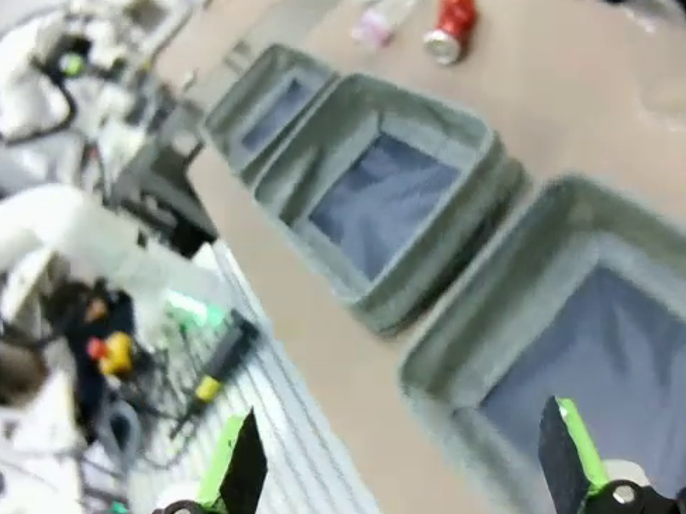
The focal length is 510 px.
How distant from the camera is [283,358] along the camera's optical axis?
2.651 ft

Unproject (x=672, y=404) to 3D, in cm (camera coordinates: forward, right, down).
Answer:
(31.0, 23.7, 10.5)

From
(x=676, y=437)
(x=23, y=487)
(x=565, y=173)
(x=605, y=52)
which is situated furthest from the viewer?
(x=23, y=487)

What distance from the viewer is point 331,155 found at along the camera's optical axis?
2.283ft

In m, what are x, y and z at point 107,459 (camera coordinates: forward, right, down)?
(0.931, -0.487, 0.407)

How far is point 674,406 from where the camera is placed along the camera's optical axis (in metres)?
0.309

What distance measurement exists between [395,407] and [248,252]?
370 mm

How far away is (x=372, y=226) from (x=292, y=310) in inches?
5.56

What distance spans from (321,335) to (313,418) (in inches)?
7.90

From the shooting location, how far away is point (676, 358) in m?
0.323

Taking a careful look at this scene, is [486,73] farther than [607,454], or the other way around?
[486,73]

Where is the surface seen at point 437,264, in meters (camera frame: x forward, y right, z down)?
(0.475, 0.087, 0.006)

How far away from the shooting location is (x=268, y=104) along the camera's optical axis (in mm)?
954

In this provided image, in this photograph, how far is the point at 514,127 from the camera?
552 millimetres

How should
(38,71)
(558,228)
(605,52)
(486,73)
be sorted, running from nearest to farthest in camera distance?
(558,228) → (605,52) → (486,73) → (38,71)

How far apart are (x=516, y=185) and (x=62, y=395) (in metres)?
1.045

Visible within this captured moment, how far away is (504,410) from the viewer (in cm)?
39.1

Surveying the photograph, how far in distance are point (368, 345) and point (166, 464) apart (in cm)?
54.5

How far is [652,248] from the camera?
1.162ft

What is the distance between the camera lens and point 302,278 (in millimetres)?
646

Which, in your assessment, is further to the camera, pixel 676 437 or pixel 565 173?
pixel 565 173

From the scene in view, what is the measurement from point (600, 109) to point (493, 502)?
0.408 meters

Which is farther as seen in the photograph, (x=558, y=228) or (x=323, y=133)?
(x=323, y=133)
